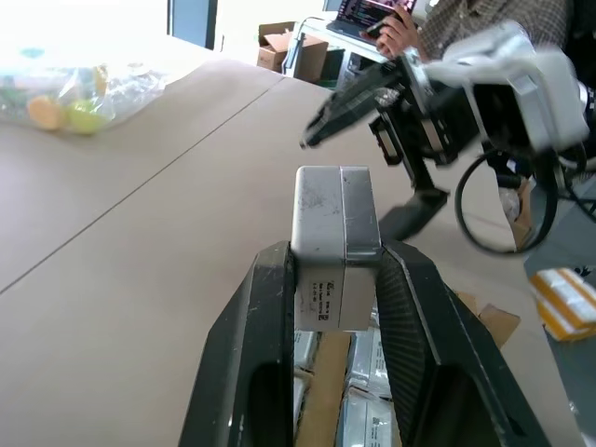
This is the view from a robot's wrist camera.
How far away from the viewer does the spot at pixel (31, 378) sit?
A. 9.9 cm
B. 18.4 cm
B. 18.4 cm
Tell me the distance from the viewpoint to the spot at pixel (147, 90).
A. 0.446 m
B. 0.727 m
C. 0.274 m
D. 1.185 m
A. 0.446 m
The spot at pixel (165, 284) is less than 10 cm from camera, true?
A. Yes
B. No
B. No
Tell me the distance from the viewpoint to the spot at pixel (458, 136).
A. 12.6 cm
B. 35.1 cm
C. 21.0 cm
C. 21.0 cm
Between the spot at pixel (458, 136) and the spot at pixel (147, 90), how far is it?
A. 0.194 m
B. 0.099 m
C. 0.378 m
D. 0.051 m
C. 0.378 m
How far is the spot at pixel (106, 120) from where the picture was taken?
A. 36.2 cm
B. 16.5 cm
A. 36.2 cm
